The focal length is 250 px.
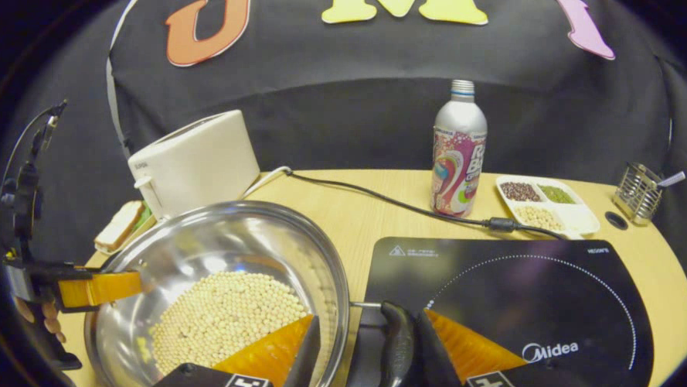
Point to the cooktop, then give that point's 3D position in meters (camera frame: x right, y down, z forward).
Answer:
(523, 301), at (0.140, 0.091, 0.137)

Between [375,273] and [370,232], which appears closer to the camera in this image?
[375,273]

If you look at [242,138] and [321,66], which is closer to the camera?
[242,138]

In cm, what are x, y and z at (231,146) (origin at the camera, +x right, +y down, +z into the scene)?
(-20.3, -10.1, 41.0)

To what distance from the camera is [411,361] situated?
0.091 m

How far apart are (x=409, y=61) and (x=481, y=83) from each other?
6.42 inches

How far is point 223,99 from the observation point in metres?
0.543

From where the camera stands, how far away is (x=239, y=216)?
248 millimetres

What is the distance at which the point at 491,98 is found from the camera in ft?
1.426

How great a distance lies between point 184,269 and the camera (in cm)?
22.8

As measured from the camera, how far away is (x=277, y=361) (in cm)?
8.0

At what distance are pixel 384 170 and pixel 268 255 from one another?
30.5cm

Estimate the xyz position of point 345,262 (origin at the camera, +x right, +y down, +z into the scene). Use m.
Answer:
(0.002, 0.088, 0.268)

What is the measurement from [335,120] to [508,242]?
0.457 meters

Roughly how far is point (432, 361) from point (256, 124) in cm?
62.1

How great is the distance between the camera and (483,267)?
18.0cm

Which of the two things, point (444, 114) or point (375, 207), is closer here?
point (444, 114)

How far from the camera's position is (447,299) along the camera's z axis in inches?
6.29
